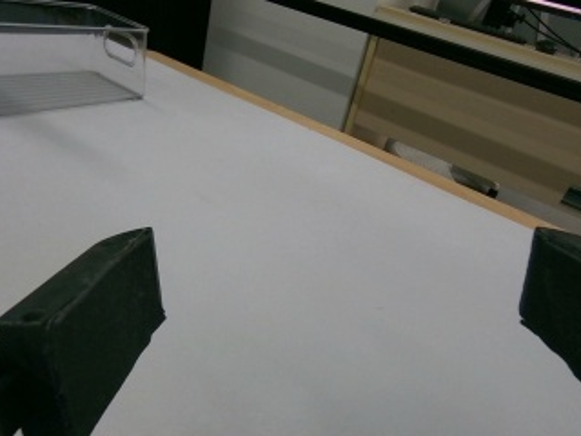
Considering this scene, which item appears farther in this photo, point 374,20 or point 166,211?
point 374,20

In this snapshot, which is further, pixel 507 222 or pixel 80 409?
pixel 507 222

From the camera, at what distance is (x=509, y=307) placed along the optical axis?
0.849 ft

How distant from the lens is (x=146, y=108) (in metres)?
0.42

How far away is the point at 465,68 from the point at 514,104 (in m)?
0.20

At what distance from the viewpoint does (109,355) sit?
0.235 feet

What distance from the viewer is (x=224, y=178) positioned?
0.33 metres

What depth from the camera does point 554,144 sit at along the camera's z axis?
3.943 ft

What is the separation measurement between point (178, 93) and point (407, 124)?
1.15 m

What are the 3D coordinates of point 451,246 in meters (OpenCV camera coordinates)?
(0.129, 0.023, 0.312)

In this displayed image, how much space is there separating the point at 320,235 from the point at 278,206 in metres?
0.04

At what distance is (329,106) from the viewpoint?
156.5 centimetres

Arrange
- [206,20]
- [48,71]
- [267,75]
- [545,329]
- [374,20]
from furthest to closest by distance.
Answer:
1. [267,75]
2. [206,20]
3. [374,20]
4. [48,71]
5. [545,329]

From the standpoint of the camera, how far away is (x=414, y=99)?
1.41 meters

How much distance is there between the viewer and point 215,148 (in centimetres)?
37.5

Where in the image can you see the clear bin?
(20, 62)

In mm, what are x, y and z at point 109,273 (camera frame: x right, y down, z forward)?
(-32, 10, 72)
